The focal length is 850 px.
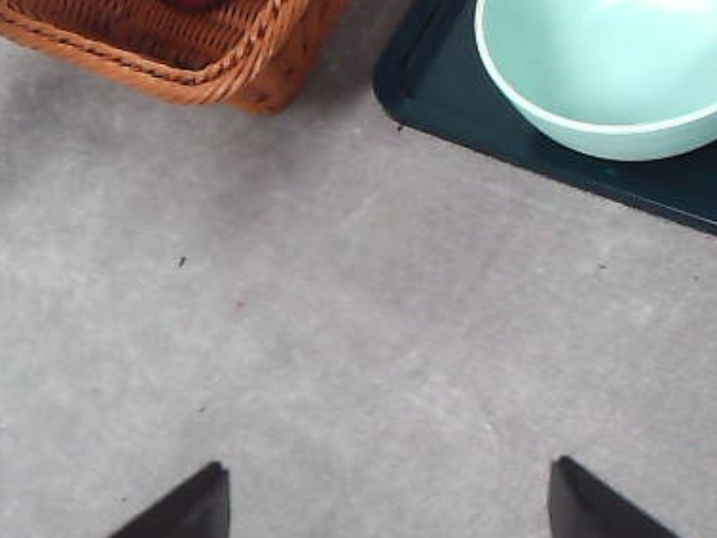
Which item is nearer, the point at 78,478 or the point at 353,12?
the point at 78,478

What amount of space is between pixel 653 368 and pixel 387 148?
0.514ft

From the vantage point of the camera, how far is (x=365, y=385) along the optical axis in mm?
349

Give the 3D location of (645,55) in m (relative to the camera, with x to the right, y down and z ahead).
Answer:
(0.120, -0.089, 0.356)

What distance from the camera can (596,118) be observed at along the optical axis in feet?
1.147

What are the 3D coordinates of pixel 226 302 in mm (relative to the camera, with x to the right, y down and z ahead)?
(-60, 15, 393)

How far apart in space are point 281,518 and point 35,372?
0.157 meters

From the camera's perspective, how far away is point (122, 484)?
0.375 meters

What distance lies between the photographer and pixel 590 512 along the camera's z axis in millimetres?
101

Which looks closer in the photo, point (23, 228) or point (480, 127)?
point (480, 127)

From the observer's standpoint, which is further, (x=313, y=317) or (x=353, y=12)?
(x=353, y=12)

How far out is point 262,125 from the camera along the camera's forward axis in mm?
428

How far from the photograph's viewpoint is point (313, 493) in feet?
1.112

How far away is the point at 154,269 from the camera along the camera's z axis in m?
0.417

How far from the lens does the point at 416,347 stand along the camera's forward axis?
1.139ft

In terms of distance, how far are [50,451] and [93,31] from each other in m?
0.228

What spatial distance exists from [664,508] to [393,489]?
0.099 meters
